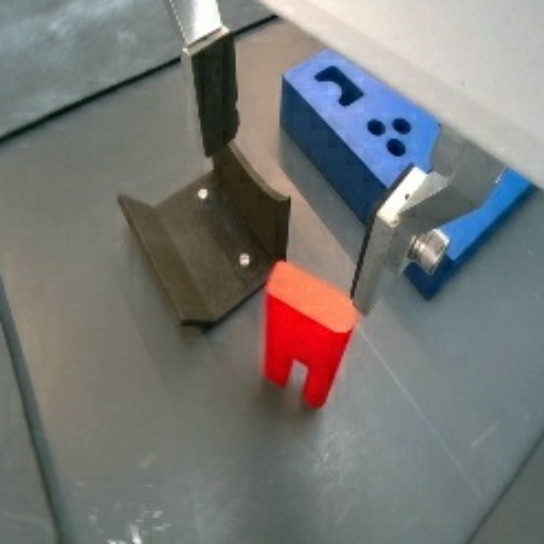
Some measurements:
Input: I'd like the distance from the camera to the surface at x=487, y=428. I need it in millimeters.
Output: I'd say 269mm.
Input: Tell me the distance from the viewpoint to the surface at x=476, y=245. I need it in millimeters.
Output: I'd estimate 315mm.
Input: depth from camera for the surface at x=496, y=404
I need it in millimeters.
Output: 277mm from the camera.
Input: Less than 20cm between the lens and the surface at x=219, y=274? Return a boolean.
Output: false
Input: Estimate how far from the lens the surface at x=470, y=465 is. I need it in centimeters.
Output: Looks like 25.7cm.
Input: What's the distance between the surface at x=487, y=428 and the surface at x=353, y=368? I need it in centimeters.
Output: Around 10.8cm, point to point.
